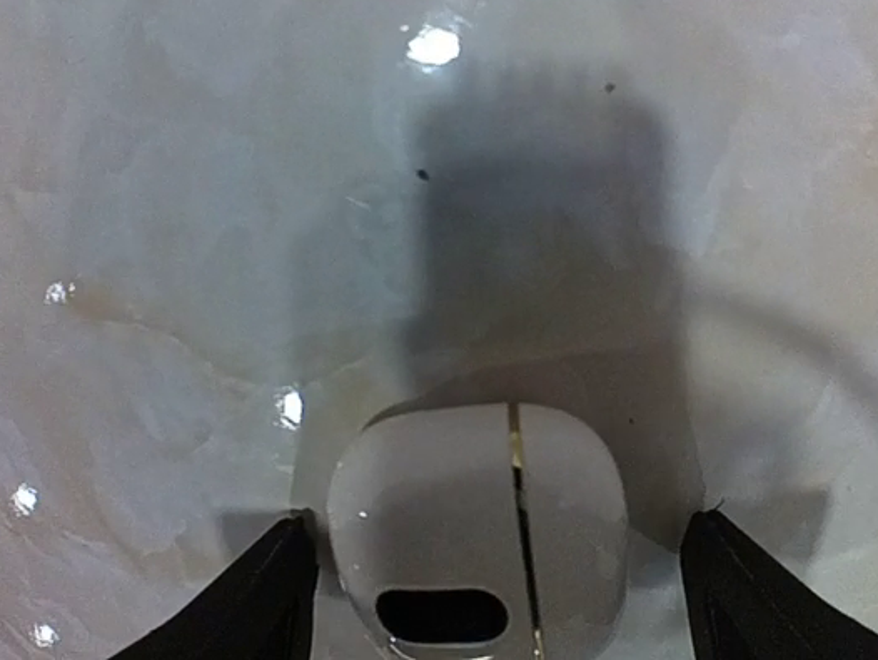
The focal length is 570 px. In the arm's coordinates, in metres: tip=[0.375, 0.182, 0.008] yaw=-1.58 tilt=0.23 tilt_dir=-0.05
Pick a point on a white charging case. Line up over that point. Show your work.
White charging case: pixel (476, 517)
Where the gripper would land: (498, 550)
Offset right in the picture ≈ -0.002 m
Offset up in the picture ≈ 0.024 m
Picture right, in the arm's axes = (cos(yaw), sin(yaw)) = (cos(-1.58), sin(-1.58)) = (-0.009, -1.000)
Picture up, in the arm's axes = (-sin(yaw), cos(yaw)) = (1.000, -0.009)
Move = offset right × picture right + offset up × picture up = -0.002 × (-0.009, -1.000) + 0.024 × (1.000, -0.009) = (0.024, 0.002) m
Goal = tip + move = (0.375, 0.182) + (0.024, 0.002) = (0.399, 0.184) m
Distance to move = √(0.024² + 0.002²) = 0.024 m
Already lined up (within 0.02 m)? 0.024 ≥ 0.02, so no
